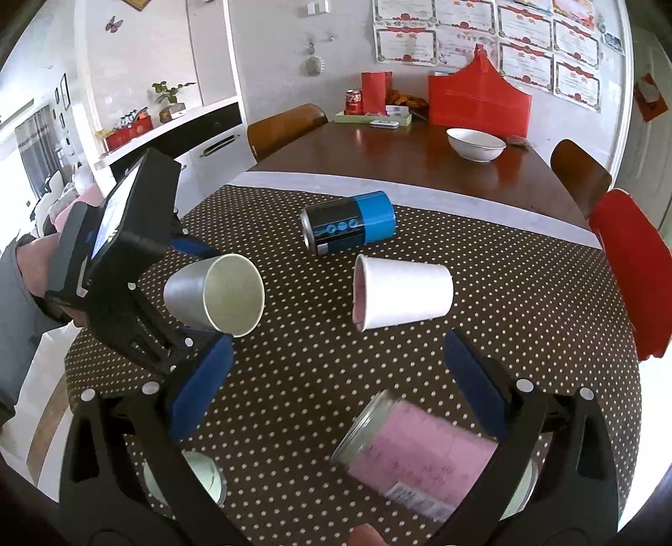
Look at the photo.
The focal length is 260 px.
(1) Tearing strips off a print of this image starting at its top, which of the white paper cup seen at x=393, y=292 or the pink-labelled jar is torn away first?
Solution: The white paper cup.
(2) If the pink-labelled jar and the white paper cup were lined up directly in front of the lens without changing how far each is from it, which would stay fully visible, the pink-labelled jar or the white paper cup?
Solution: The pink-labelled jar.
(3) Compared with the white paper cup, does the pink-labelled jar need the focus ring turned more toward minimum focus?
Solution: Yes.
